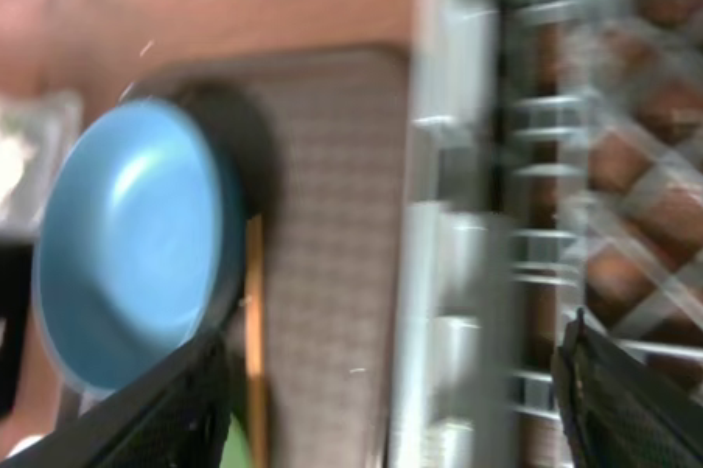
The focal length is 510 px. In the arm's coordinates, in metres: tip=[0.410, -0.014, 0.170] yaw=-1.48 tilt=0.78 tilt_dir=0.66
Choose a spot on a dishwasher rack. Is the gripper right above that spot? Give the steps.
Dishwasher rack: at (669, 94)
Spot straight below the gripper: (553, 323)
Error right in the image ≈ 0.059 m
Error up in the image ≈ 0.105 m
Image right, in the arm's axes = (cos(yaw), sin(yaw)) = (cos(-1.48), sin(-1.48)) = (0.091, -0.996)
Image up, in the arm's axes = (-sin(yaw), cos(yaw)) = (0.996, 0.091)
Move = error right · image right + error up · image up = 0.059 · (0.091, -0.996) + 0.105 · (0.996, 0.091) = (0.110, -0.049) m
Target = tip + move = (0.410, -0.014) + (0.110, -0.049) = (0.520, -0.063) m
Distance to move = √(0.110² + (-0.049)²) = 0.120 m
Lined up (within 0.02 m)? 0.120 ≥ 0.02, so no
